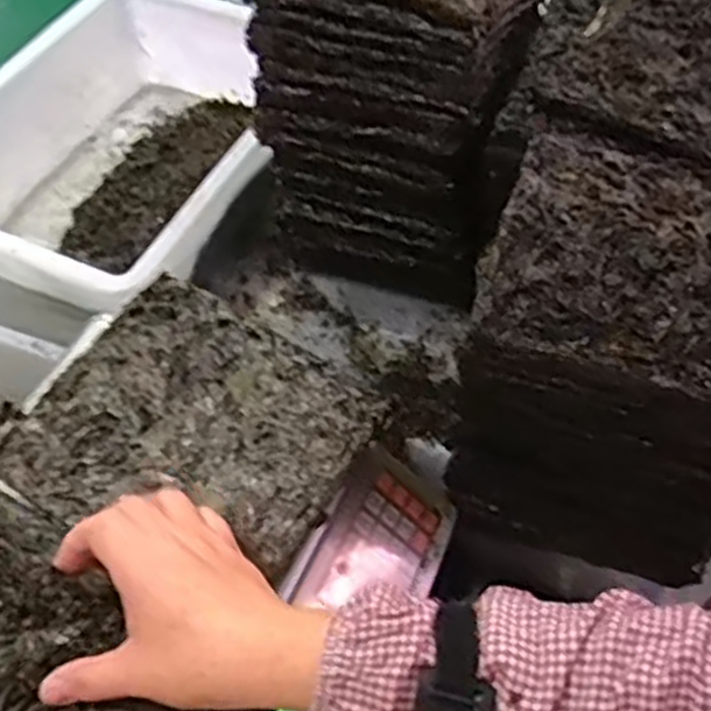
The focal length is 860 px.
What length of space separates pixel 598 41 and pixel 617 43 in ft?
0.045

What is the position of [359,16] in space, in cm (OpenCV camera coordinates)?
(0.4, -24.0, 61.3)

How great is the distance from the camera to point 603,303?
1.544 feet

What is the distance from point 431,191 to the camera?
2.272 feet

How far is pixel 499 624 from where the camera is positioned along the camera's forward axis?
1.313 feet

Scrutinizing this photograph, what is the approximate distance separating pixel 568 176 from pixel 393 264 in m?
0.274

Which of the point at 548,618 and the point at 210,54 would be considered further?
the point at 210,54

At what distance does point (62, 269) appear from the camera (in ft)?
2.321

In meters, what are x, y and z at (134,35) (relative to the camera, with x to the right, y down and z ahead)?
(-0.238, -0.347, 0.951)

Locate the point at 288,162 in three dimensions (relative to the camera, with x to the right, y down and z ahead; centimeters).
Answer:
(-5.6, -16.5, 73.9)

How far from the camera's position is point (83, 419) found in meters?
0.563

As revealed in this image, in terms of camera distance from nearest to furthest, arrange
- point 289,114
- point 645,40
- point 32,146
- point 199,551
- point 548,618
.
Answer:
point 548,618
point 199,551
point 645,40
point 289,114
point 32,146

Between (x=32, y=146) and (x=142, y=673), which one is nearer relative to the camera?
(x=142, y=673)

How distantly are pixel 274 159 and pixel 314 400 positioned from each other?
27.3 centimetres

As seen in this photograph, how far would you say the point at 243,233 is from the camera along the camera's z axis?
2.792 feet

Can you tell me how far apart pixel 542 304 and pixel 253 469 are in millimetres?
205

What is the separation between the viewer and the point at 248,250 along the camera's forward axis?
84.4 centimetres

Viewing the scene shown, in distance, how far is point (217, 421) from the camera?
55.6 centimetres

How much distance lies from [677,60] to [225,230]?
44.0cm

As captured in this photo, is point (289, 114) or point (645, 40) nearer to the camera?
point (645, 40)

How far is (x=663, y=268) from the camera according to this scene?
475mm

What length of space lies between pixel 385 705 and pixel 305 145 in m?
0.475

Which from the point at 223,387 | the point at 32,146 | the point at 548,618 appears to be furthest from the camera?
the point at 32,146
